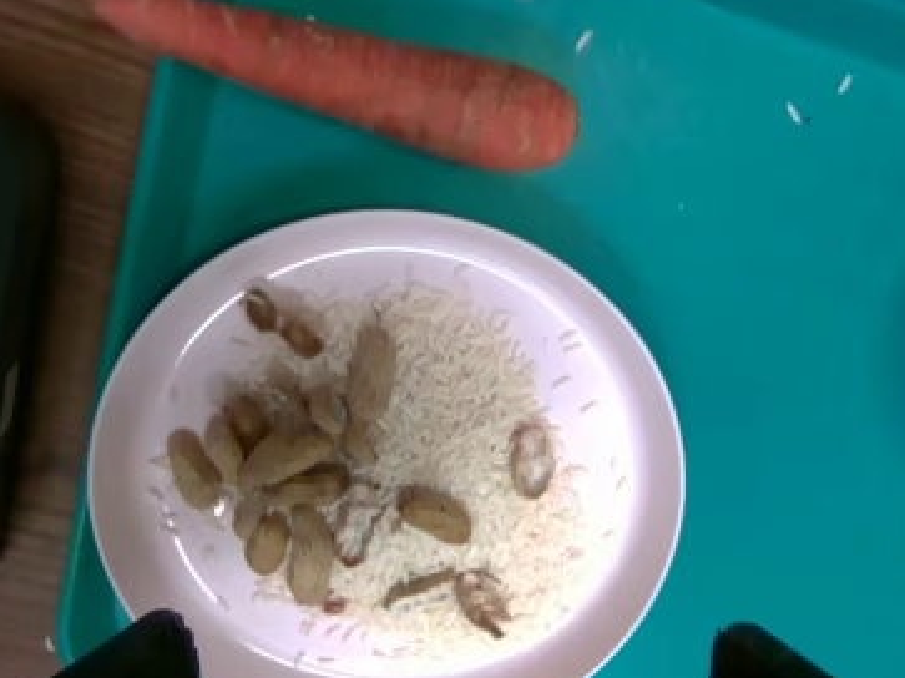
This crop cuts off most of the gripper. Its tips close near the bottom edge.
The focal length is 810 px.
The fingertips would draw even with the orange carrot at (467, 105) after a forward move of 0.15 metres.
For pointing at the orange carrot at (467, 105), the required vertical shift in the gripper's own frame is up.
